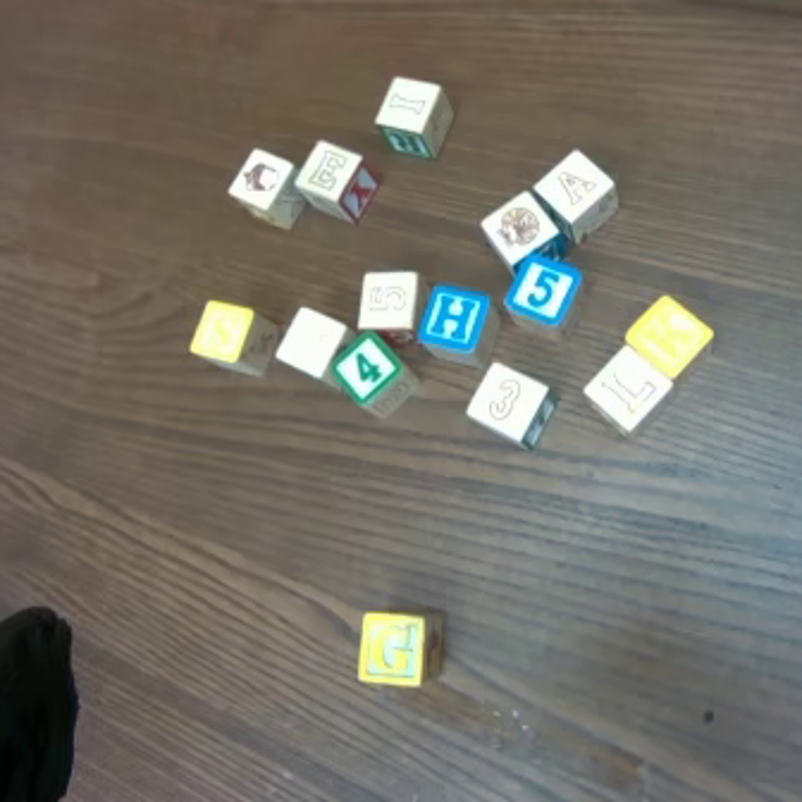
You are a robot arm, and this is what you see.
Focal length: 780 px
Q1. Taking the white cube near (576, 192) as the fixed target, in which direction, right or left, must the yellow block near (227, 321) travel within the frame?
A1. right

Q2. Along the image's horizontal axis, which side of the yellow cube near (667, 335) do the jaws fall on?
A2. left

Q3. To bring the yellow cube near (667, 335) over to the white cube near (576, 192), does the robot need to move it down or up in the image?
A3. up

